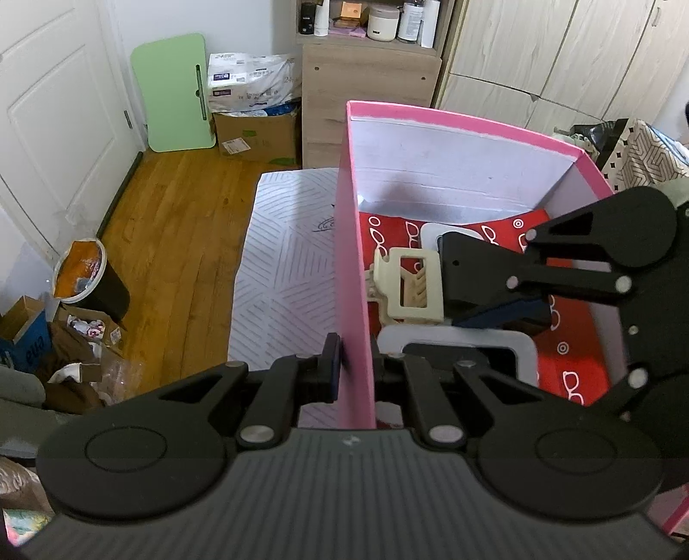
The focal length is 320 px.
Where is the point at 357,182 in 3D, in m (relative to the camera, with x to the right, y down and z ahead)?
(0.002, -0.059, 0.230)

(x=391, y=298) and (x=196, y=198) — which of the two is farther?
(x=196, y=198)

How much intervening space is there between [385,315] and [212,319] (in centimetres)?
83.0

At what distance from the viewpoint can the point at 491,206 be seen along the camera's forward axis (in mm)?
257

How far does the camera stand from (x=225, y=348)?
0.831 metres

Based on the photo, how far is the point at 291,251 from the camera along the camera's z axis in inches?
9.62

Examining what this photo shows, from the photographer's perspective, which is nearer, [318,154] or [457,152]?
[457,152]

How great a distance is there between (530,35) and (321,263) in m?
1.033

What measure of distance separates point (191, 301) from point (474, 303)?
0.919m

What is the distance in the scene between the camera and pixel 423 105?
38.54 inches

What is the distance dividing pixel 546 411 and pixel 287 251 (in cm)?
21.3

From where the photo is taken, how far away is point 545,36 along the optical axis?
69.5cm

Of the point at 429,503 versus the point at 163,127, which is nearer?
the point at 429,503

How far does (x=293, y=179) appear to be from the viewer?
0.290m

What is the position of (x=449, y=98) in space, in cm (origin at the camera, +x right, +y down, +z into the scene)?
(31.4, -54.9, 93.6)

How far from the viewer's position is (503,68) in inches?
32.28

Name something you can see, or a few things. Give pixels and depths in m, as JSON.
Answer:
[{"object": "pink box", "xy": [465, 122], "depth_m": 0.197}]

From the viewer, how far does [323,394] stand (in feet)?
0.298
